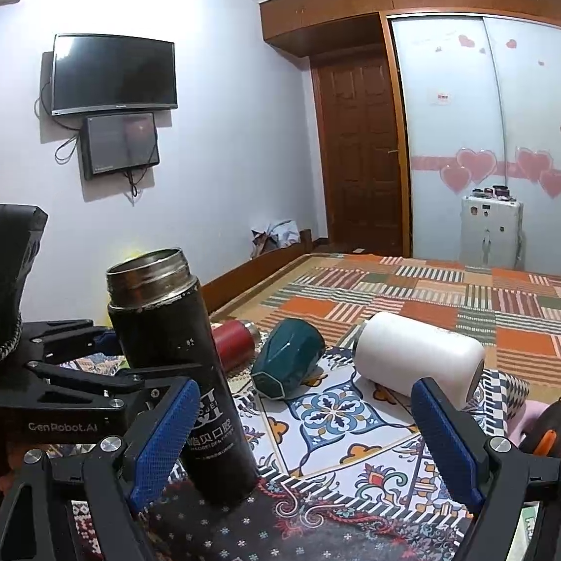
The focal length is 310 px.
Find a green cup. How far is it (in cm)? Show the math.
Location: (294, 346)
Edges: (262, 395), (309, 324)
Size in the image = √((309 - 262)² + (395 - 324)²) = 85 px
Physical size ≈ 10.4 cm
Depth = focal length · physical size / size in the image = 310 · 10.4 / 85 = 37.9 cm
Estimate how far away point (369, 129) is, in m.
2.39
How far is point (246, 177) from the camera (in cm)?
200.1
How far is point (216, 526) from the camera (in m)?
0.19
